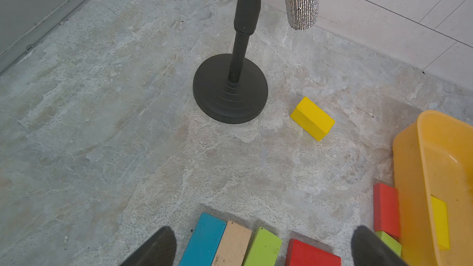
the yellow building block located at (x=307, y=115), width
Round it.
4 centimeters.
How big is the yellow building block located at (x=307, y=115) along its longest side? Round it.
6 centimeters.
Which object has the greater depth, the red block located at (x=309, y=262) or the microphone stand?
The microphone stand.
